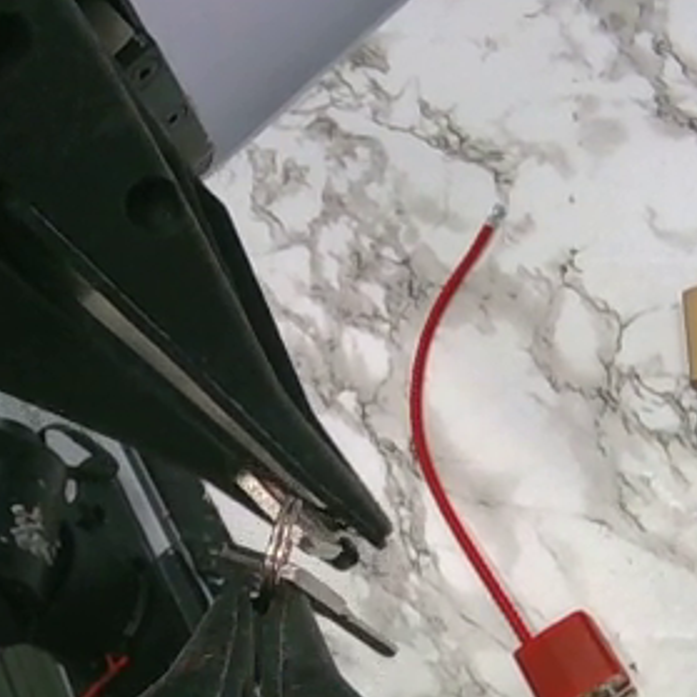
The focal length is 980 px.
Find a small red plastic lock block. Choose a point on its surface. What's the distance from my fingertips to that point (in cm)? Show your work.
Where the fingertips would meet: pixel (266, 617), depth ≈ 14.9 cm
Small red plastic lock block: pixel (568, 663), depth ≈ 37.0 cm
Ahead = object depth − fingertip depth = 37.0 − 14.9 = 22.1 cm
Right of the fingertips ≈ 10.5 cm
Down from the fingertips ≈ 4.7 cm
Straight-line distance = √(ahead² + right² + down²) = √(22.1² + 10.5² + 4.7²) = 24.9 cm
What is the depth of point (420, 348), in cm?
49.2
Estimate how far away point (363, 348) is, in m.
0.515
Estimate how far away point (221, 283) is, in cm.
14.9
